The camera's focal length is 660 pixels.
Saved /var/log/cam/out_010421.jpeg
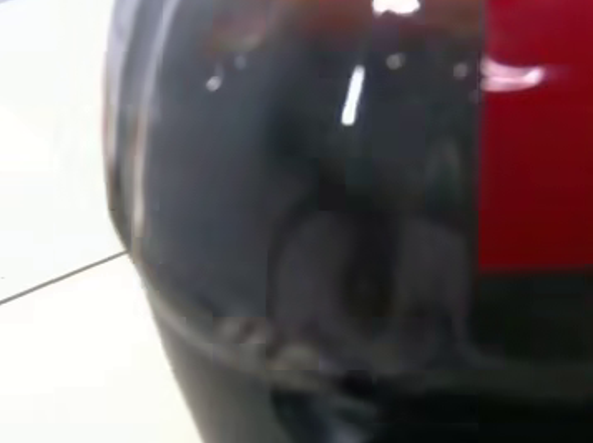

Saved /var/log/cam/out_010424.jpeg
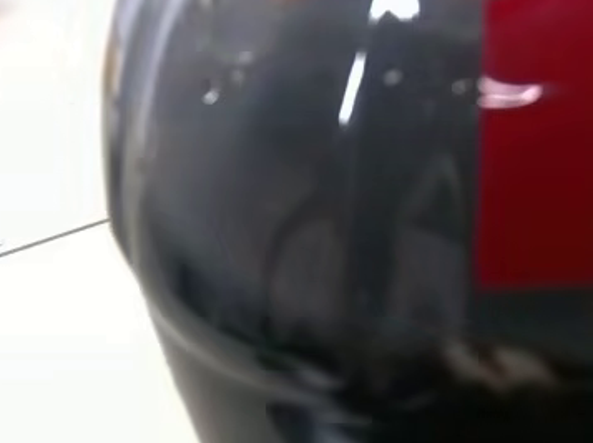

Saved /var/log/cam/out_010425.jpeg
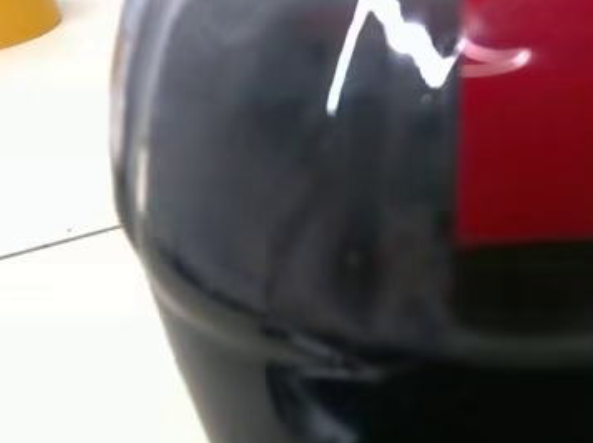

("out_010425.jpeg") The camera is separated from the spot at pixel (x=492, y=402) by 3.4 in.
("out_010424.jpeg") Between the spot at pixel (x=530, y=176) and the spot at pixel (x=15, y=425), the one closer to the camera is the spot at pixel (x=530, y=176).
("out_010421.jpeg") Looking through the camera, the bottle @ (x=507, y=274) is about 4.0 in away.
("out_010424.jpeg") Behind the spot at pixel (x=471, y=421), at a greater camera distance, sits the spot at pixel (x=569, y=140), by 0.9 in.
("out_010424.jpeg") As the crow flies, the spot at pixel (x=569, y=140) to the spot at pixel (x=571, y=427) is 1.9 in.
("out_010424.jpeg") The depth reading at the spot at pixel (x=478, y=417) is 3.4 in.
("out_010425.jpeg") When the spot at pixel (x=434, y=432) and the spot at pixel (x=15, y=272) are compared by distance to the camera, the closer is the spot at pixel (x=434, y=432).
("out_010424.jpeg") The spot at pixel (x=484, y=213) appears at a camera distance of 4.2 in.
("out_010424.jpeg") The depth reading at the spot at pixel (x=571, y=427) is 3.4 in.
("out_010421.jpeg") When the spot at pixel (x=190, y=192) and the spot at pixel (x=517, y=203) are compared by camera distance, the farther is the spot at pixel (x=190, y=192).
